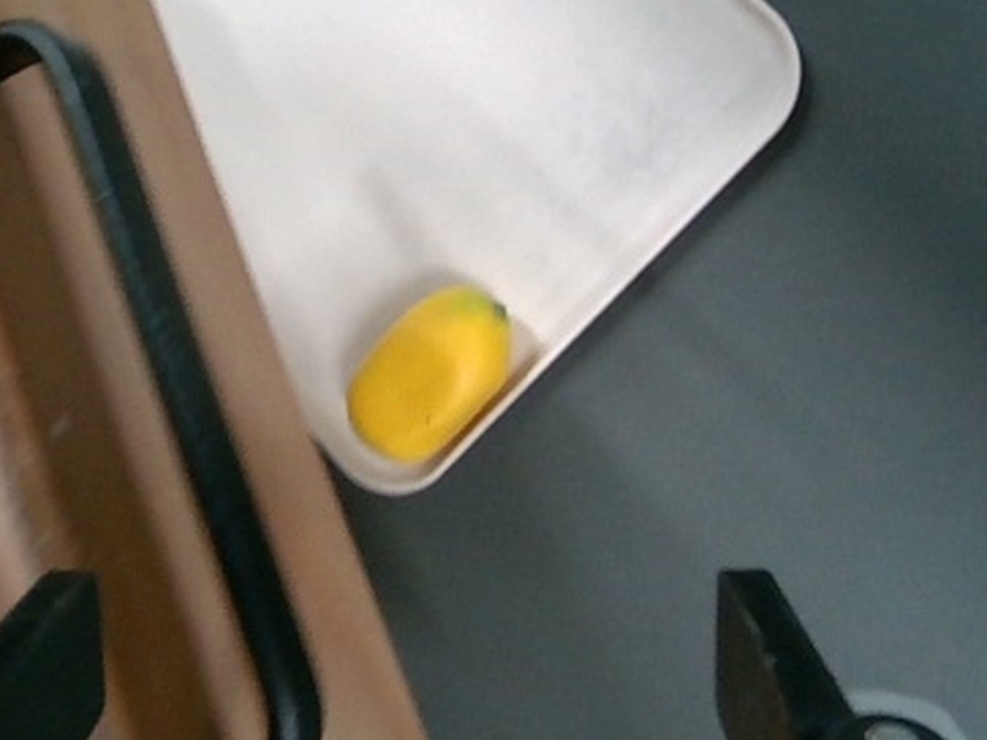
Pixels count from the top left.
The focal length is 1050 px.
I need to point straight at the handle near (169,344). How much left/right, how much up/down, in centimeters? Round it. Spell it out. -> Left by five centimetres / up by three centimetres.
Along the approach direction, how far must the gripper still advance to reach the handle near (169,344), in centimeters? Round it. Spell it out. -> Five centimetres.
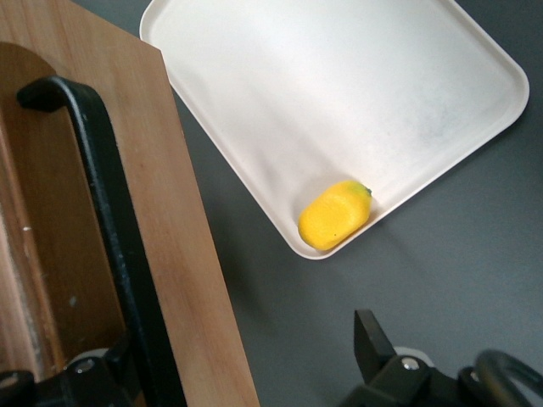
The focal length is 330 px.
I need to point straight at the black handle near (102,196). How much left/right, how much up/down, in centimeters? Round it. Spell it out. -> Left by five centimetres / up by six centimetres.
